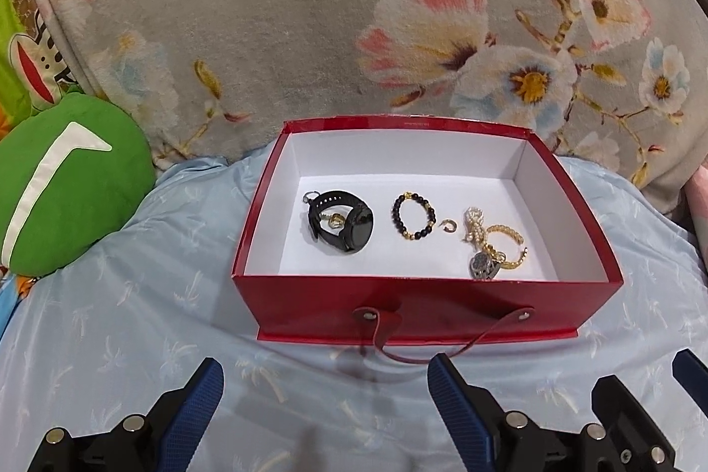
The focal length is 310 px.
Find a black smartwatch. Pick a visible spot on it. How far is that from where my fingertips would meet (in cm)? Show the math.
Where the fingertips would meet: at (322, 354), depth ≈ 13.1 cm
Black smartwatch: at (355, 227), depth ≈ 30.2 cm
Ahead = object depth - fingertip depth = 30.2 - 13.1 = 17.1 cm
Right of the fingertips ≈ 3.2 cm
Down from the fingertips ≈ -8.0 cm
Distance = sqrt(ahead^2 + right^2 + down^2) = sqrt(17.1^2 + 3.2^2 + (-8.0)^2) = 19.1 cm
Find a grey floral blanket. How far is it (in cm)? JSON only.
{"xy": [243, 26], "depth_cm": 29.5}
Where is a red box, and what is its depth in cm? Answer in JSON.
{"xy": [302, 289], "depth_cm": 20.9}
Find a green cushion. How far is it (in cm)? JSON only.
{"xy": [71, 191], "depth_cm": 35.1}
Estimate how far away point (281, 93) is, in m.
0.391
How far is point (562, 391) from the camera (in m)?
0.202
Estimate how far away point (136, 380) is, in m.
0.244
